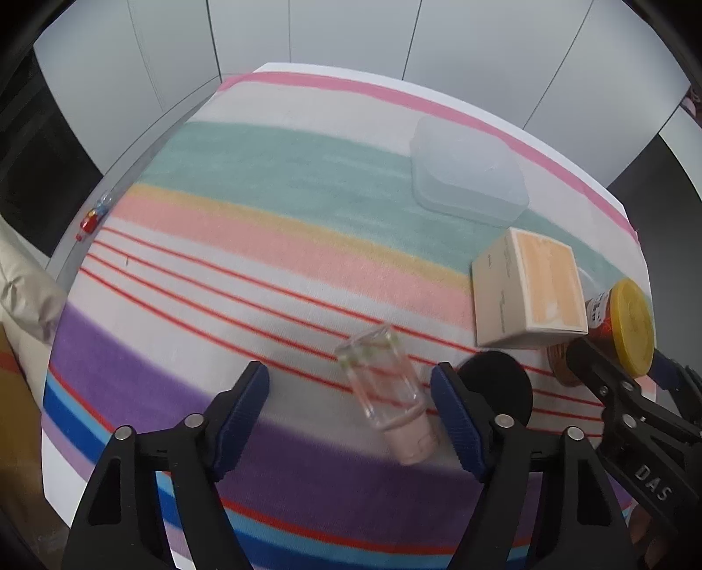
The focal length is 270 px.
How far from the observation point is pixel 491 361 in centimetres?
12.1

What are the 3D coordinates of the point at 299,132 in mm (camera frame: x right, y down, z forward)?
(-39, -127, 179)

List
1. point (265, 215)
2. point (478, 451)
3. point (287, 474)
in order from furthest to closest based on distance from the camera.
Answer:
point (265, 215), point (287, 474), point (478, 451)

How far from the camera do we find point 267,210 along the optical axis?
0.151 m

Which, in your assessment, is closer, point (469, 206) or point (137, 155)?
point (469, 206)

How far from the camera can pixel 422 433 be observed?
0.317 feet

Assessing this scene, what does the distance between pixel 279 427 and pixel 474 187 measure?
0.556 feet

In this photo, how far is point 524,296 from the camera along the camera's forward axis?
3.91 inches

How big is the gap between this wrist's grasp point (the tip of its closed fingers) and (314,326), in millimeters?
26

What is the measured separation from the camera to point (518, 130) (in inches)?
8.81

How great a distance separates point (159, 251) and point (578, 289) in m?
0.240

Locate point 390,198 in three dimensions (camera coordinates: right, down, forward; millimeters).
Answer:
(26, -62, 162)

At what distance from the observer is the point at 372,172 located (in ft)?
0.553

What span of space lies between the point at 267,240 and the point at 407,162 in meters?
0.115

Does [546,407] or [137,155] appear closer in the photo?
[546,407]

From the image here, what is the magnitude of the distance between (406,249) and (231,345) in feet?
0.355

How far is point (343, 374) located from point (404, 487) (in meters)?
0.067

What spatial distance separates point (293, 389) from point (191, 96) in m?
1.386

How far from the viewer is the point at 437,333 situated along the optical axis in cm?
13.5

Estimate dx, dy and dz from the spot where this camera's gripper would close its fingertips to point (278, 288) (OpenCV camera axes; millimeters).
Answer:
(-36, -39, 5)

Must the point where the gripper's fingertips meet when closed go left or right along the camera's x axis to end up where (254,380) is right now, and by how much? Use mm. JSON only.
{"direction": "left", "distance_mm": 37}

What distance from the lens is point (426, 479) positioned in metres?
0.108

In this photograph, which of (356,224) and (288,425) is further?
(356,224)

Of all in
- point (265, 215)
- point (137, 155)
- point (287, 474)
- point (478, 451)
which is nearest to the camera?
point (478, 451)

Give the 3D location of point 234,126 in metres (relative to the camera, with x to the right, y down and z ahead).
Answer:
(-0.097, -0.143, 0.180)

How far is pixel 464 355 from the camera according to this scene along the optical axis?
0.131m

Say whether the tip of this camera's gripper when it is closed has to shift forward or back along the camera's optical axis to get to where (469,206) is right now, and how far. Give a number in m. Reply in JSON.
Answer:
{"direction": "forward", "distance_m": 0.022}
